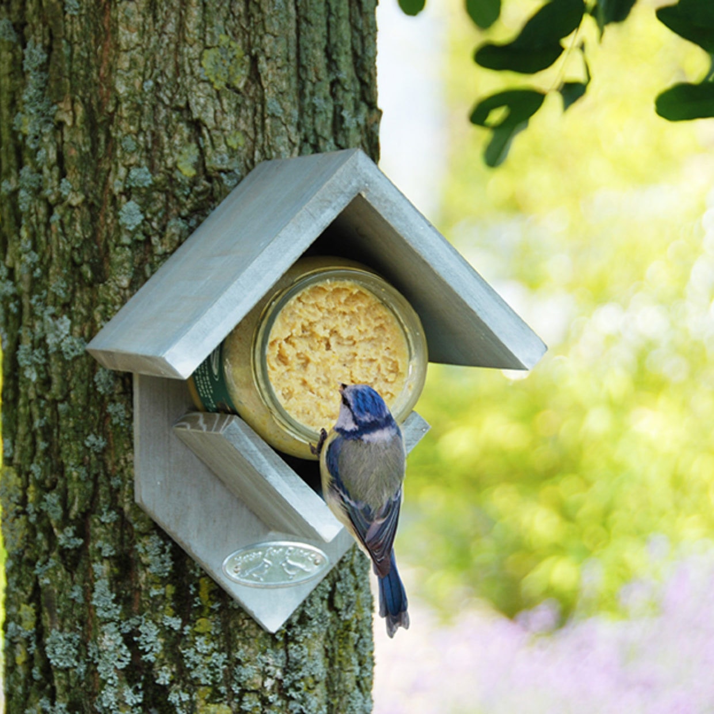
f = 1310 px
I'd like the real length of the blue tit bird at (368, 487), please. 4.2 in
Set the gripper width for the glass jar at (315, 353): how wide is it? 2.6 in
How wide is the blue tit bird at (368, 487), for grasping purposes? 1.3 in
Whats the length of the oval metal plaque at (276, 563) 1.9 in
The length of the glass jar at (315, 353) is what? 4.0 in
